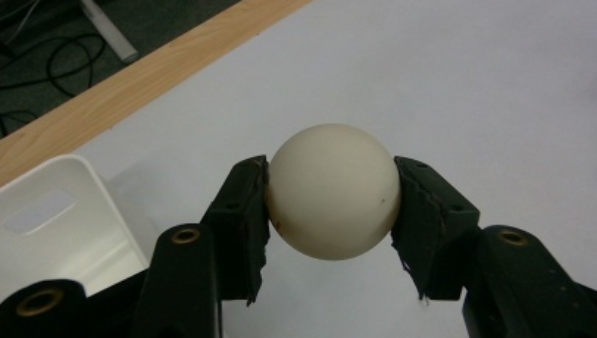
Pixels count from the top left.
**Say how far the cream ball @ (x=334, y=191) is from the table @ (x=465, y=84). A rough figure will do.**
322 millimetres.

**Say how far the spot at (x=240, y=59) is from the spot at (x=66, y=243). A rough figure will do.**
249 millimetres.

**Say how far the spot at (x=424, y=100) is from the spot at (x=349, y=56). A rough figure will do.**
98 millimetres.

